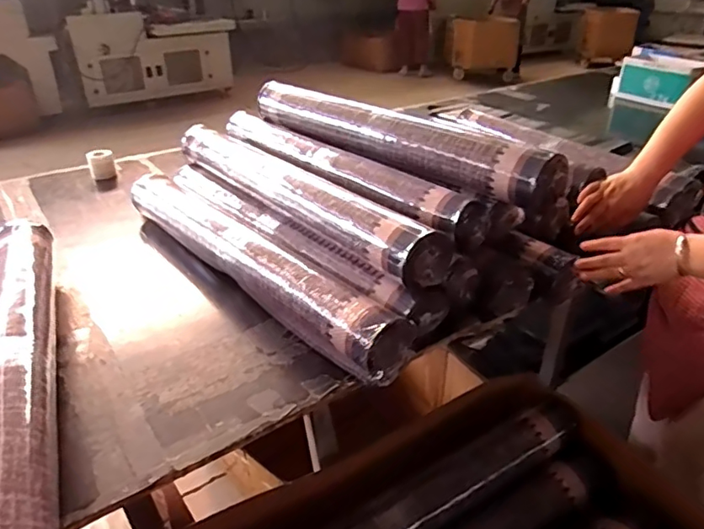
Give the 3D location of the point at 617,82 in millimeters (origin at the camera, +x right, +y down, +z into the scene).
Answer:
(1086, -745, 2196)

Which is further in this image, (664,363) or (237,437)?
(664,363)

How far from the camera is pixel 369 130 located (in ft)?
3.495

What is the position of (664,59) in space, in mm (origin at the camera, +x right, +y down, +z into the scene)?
(1249, -821, 2152)

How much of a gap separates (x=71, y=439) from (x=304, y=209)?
1.660ft

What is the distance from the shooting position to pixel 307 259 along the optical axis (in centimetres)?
93.5

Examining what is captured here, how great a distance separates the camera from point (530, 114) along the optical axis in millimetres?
2012

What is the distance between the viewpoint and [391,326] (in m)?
0.722

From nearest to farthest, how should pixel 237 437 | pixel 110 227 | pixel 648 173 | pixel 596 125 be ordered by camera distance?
pixel 237 437
pixel 648 173
pixel 110 227
pixel 596 125

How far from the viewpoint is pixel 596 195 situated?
1016 mm

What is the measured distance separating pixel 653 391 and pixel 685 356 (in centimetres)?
11.3

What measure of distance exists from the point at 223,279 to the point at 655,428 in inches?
40.63

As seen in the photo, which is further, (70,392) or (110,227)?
(110,227)

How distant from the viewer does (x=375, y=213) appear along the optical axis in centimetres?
86.9

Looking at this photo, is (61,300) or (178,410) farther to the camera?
(61,300)

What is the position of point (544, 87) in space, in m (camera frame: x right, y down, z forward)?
(0.880, -0.811, 2.459)

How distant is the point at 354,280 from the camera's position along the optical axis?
891mm

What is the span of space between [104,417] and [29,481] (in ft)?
0.632

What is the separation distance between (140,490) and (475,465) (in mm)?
524

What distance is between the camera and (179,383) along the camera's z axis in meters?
0.786

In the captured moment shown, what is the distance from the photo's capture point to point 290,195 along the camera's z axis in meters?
0.994

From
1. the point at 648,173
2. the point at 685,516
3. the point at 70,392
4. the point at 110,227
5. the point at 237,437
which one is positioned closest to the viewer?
the point at 237,437

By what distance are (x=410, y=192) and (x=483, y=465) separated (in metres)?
0.480
